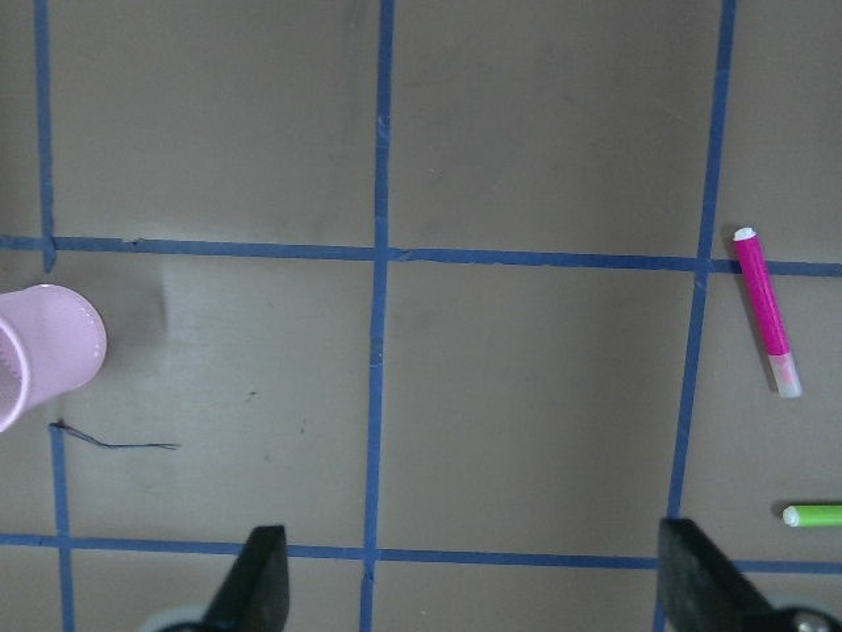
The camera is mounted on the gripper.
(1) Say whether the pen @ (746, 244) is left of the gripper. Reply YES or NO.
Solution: NO
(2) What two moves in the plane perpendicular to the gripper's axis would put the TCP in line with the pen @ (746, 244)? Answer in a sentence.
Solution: Move the gripper 0.217 m to the right and 0.078 m up.
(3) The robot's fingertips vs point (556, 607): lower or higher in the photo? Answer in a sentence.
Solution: In the photo, the robot's fingertips appear higher than point (556, 607).
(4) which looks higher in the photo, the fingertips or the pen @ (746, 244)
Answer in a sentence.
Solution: In the photo, the pen @ (746, 244) appears higher than the fingertips.
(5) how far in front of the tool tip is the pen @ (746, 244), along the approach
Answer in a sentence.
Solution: Along the tool axis, the pen @ (746, 244) sits beyond the tool tip by 0.286 m.
